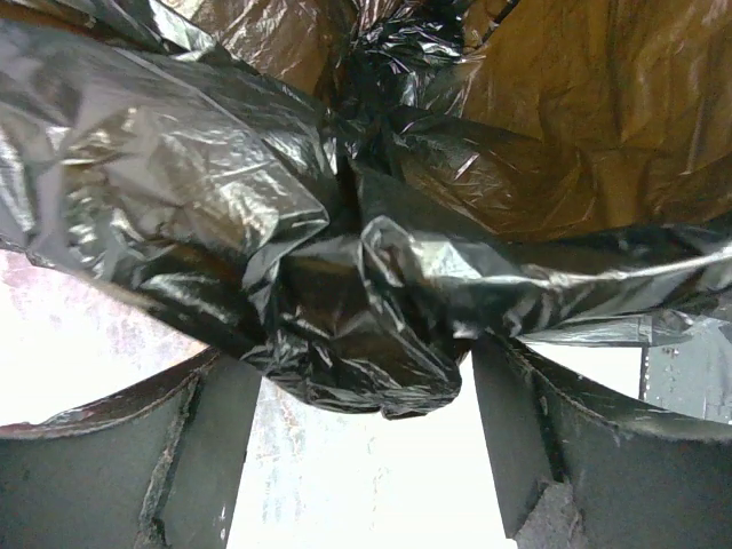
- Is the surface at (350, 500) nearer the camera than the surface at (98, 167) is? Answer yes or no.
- No
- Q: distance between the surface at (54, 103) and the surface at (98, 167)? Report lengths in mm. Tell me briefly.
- Close to 12mm.
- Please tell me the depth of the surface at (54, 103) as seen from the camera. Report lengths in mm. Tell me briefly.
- 74mm from the camera.
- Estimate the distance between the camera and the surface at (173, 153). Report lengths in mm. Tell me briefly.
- Close to 78mm.
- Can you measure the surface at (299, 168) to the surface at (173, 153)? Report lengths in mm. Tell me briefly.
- Approximately 23mm.
